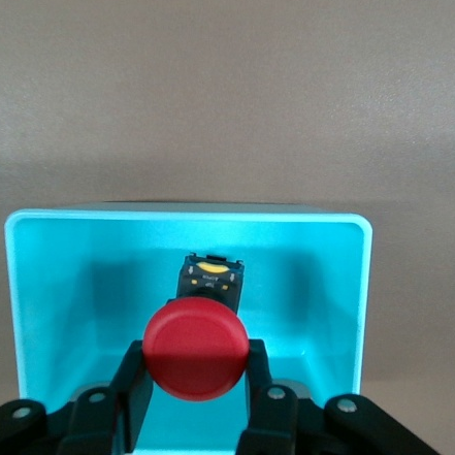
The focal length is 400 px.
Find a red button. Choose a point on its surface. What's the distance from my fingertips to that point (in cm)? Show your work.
Where the fingertips would meet: pixel (197, 363), depth ≈ 16.4 cm
Red button: pixel (195, 347), depth ≈ 14.1 cm
Ahead = object depth - fingertip depth = 14.1 - 16.4 = -2.3 cm
Right of the fingertips ≈ 0.1 cm
Down from the fingertips ≈ -1.5 cm
Distance = sqrt(ahead^2 + right^2 + down^2) = sqrt((-2.3)^2 + 0.1^2 + (-1.5)^2) = 2.7 cm
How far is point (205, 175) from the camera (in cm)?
22.0
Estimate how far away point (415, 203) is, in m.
0.223
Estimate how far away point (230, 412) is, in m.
0.196
